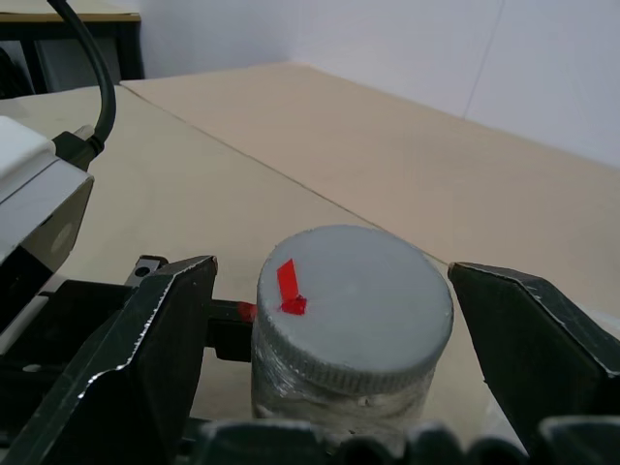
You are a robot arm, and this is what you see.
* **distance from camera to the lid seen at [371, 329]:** 8.6 centimetres.
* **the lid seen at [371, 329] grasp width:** 4.7 centimetres.
